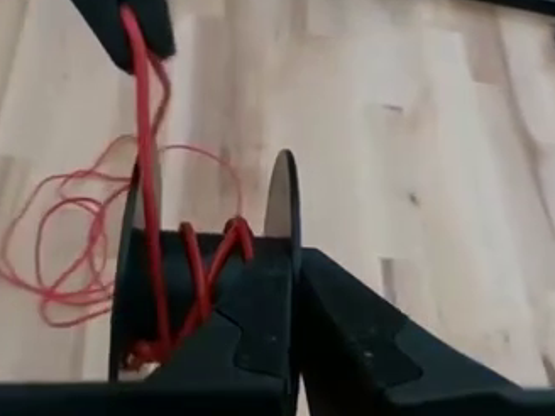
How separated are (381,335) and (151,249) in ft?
0.18

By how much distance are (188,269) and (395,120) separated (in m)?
0.44

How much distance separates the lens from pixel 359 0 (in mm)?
575

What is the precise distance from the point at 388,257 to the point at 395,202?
0.05 meters

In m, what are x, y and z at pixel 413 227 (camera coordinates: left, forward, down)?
(-0.114, 0.475, 0.015)

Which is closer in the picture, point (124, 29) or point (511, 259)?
point (124, 29)

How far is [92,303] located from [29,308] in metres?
0.04

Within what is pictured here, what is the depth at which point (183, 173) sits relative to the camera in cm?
43.2

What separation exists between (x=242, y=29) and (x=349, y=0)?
133 millimetres

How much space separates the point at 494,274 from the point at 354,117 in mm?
181

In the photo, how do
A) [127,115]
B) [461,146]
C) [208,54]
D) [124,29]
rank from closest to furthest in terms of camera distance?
1. [124,29]
2. [127,115]
3. [208,54]
4. [461,146]

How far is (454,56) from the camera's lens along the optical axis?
0.58m

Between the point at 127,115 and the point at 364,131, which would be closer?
the point at 127,115

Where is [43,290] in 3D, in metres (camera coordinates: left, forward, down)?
(0.159, 0.365, 0.055)

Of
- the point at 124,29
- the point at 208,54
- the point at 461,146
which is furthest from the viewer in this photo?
the point at 461,146

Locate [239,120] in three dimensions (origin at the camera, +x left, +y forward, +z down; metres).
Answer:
(0.034, 0.468, -0.076)

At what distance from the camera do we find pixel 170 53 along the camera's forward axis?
0.344ft

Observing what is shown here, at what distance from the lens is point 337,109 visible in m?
0.51

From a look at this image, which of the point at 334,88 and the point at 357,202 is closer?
the point at 357,202

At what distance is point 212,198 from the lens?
1.412ft

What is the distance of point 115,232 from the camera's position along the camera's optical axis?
39.5 cm

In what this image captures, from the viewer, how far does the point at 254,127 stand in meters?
0.47

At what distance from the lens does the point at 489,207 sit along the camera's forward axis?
0.51 metres
